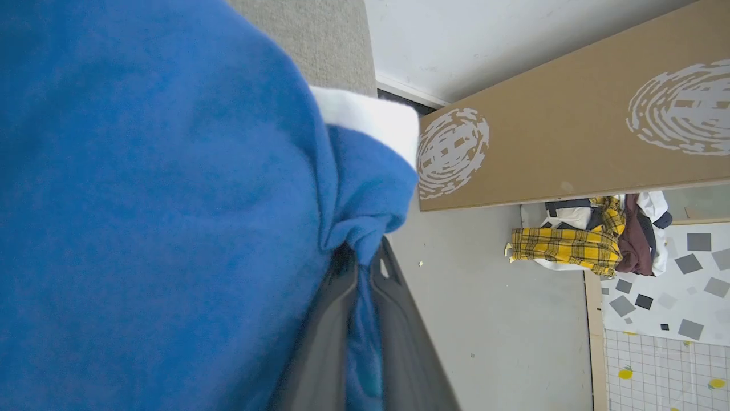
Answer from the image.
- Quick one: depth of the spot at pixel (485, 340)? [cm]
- 79.4 cm
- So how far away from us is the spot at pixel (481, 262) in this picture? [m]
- 0.820 m
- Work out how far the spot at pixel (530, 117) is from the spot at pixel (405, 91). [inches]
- 10.0 in
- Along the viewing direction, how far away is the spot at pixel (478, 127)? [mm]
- 578 mm
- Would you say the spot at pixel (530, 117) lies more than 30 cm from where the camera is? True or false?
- True
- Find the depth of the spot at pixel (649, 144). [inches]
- 15.5 in
